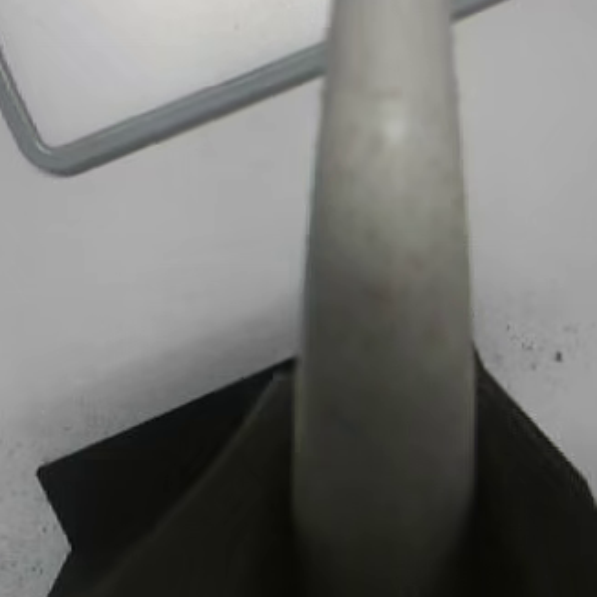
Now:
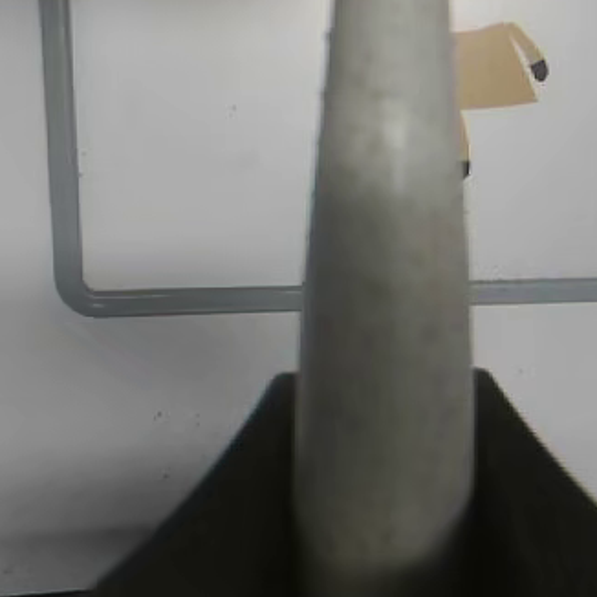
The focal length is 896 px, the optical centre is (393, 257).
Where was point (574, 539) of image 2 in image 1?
on the gripper
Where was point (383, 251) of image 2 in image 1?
moved
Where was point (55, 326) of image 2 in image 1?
[36, 197]
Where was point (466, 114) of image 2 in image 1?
out of view
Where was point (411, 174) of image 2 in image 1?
moved
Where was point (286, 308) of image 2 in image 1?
[222, 107]
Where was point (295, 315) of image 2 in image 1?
[234, 112]
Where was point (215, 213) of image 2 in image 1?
[124, 44]
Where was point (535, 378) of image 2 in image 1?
[468, 89]
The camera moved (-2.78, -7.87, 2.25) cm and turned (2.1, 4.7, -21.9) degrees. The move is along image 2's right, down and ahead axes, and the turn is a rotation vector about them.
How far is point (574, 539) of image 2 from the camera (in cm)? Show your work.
In image 1: it moves with the camera, so can't triangulate
Depth ~ 8.0 cm
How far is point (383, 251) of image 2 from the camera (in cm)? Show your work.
In image 1: it moved, so can't triangulate
Depth ~ 8.6 cm
